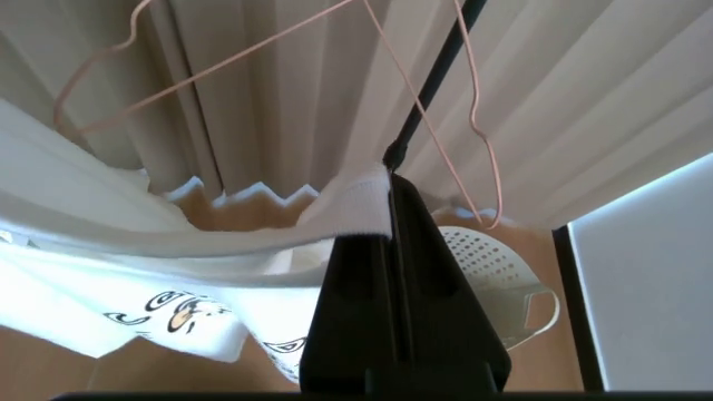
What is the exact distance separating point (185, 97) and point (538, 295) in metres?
1.222

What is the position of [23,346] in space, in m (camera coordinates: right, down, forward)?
(-0.982, 0.434, 1.058)

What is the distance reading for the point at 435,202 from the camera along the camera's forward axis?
141.1cm

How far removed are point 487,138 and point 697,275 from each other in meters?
0.699

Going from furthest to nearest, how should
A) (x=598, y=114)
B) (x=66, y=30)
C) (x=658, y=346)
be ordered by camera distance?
(x=658, y=346)
(x=598, y=114)
(x=66, y=30)

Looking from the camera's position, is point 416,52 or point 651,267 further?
point 651,267

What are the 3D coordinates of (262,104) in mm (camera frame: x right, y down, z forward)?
(-239, -248, 929)

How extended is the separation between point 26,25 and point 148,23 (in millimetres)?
270

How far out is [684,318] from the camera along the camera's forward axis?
1020 mm

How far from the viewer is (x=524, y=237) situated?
1586 mm

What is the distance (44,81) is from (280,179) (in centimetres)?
66.6

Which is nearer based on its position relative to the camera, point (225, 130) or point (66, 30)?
point (66, 30)

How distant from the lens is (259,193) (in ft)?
4.629

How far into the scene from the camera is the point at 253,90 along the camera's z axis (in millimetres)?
906

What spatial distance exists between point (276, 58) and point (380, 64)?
224 millimetres

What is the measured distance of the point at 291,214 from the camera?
1394mm

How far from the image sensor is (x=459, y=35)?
375 millimetres

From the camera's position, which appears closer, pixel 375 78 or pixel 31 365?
pixel 375 78

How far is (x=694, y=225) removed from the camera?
1024 mm

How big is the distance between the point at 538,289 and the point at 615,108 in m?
0.535

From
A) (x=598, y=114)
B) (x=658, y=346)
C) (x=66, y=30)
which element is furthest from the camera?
(x=658, y=346)

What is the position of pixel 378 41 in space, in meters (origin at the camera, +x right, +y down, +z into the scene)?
(0.046, -0.320, 0.726)

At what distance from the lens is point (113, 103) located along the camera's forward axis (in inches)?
35.69
